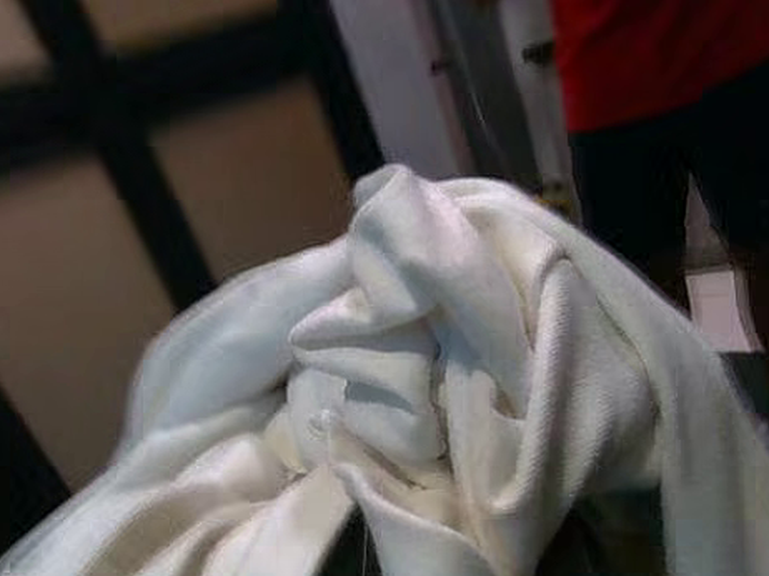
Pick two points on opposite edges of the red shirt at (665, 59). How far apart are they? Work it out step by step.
Real size ≈ 28.6 cm
Opposite edges: (556, 59), (766, 59)
Apparent size = 766 − 556 = 210 px
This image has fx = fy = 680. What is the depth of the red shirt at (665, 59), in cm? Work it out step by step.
Distance from the camera = focal length × real size / apparent size = 680 × 28.6 / 210 = 92.6 cm
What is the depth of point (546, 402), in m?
0.080
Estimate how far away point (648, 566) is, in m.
0.081
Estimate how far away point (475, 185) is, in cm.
9.6
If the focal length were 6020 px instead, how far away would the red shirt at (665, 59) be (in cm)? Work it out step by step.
Distance from the camera = focal length × real size / apparent size = 6020 × 28.6 / 210 = 819.9 cm
